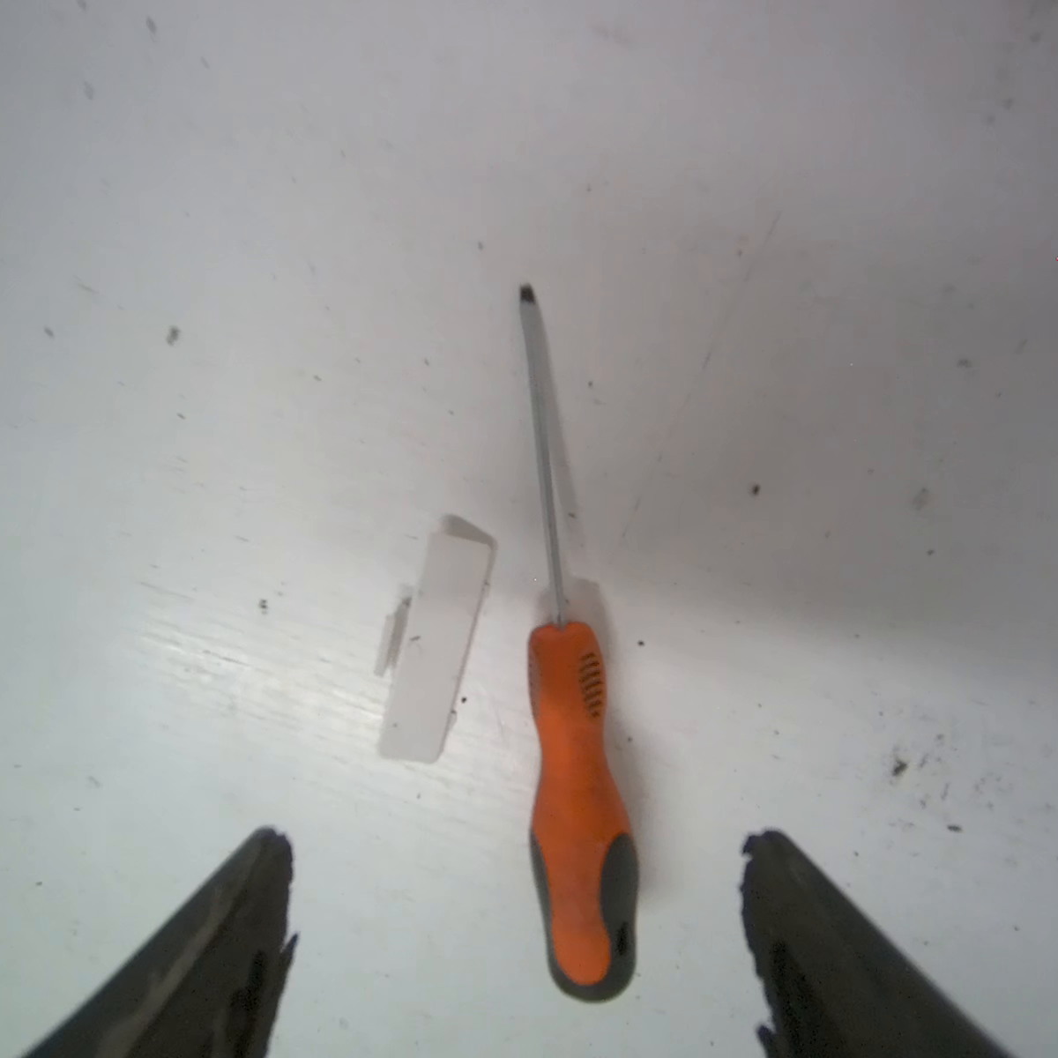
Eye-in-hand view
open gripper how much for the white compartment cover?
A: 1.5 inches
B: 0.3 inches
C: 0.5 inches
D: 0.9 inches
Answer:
D
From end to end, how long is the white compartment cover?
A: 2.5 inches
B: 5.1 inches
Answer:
A
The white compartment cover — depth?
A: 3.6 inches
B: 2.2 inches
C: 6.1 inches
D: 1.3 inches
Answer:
C
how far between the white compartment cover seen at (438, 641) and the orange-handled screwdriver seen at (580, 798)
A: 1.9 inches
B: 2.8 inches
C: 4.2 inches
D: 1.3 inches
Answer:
A
